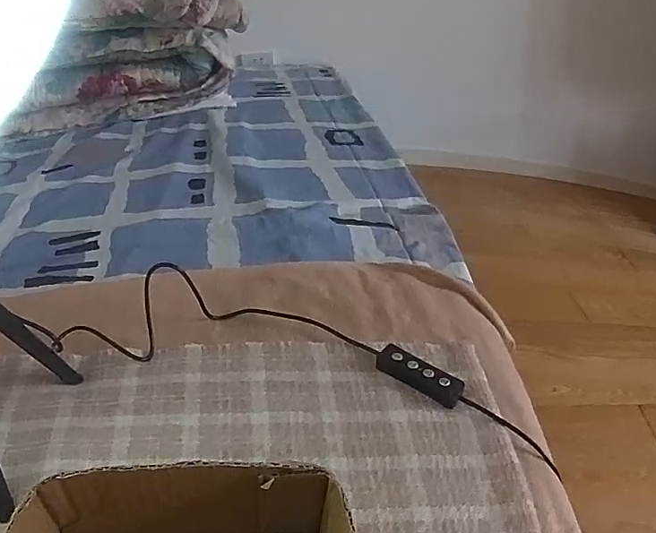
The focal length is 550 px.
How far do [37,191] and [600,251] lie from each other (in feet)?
4.270

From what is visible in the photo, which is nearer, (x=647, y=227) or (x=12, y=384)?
(x=12, y=384)

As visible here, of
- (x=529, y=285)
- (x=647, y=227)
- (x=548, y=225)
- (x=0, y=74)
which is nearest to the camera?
(x=0, y=74)

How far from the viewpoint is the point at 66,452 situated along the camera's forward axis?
32.9 centimetres

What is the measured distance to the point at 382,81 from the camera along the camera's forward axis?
154.1cm

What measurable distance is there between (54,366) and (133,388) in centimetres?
6.5

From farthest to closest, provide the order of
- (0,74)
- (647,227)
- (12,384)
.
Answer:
(647,227) > (12,384) > (0,74)

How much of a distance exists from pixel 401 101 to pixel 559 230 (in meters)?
0.564

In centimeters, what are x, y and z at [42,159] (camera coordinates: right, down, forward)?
(-46.6, -20.9, 84.9)

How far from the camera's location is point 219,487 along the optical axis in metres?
0.262

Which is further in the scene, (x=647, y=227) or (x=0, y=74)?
(x=647, y=227)

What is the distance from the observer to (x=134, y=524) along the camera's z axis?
26.5 centimetres

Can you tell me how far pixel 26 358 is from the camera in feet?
1.336

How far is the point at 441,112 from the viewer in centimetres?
160.9

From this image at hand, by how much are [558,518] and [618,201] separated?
1634 mm

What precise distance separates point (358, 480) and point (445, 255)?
32.7cm

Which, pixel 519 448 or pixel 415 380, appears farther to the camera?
pixel 415 380

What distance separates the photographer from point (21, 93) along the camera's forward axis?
0.706ft

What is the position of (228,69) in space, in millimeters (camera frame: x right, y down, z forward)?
(-166, -382, 994)

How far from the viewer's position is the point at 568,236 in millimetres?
1398

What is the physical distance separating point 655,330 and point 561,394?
1.340ft

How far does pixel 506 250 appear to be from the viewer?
128.6 cm

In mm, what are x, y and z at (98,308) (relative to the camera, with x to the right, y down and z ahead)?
(-204, 32, 465)
